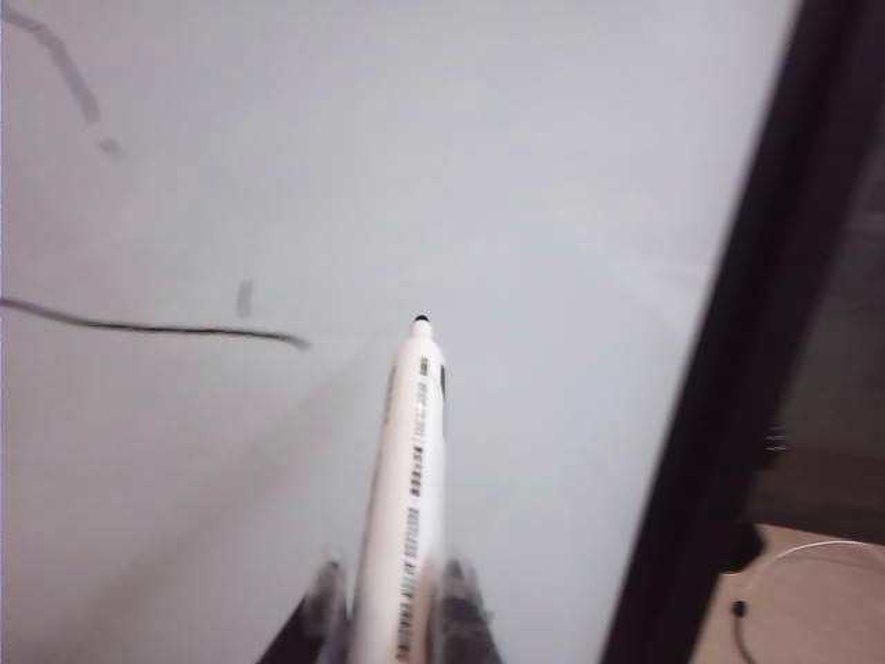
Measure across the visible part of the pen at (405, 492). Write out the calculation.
Physical size ≈ 1.3 cm
Endpoints: (373, 487), (444, 499)
Apparent size = √((444 − 373)² + (499 − 487)²) = 72 px
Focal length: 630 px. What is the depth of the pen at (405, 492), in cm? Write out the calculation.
Distance = focal length × physical size ÷ apparent size = 630 × 1.3 ÷ 72 = 11.4 cm
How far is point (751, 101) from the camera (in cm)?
23.9
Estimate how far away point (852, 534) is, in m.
2.105
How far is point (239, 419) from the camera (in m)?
0.298
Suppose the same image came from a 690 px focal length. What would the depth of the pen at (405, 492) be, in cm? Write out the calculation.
Distance = focal length × physical size ÷ apparent size = 690 × 1.3 ÷ 72 = 12.5 cm
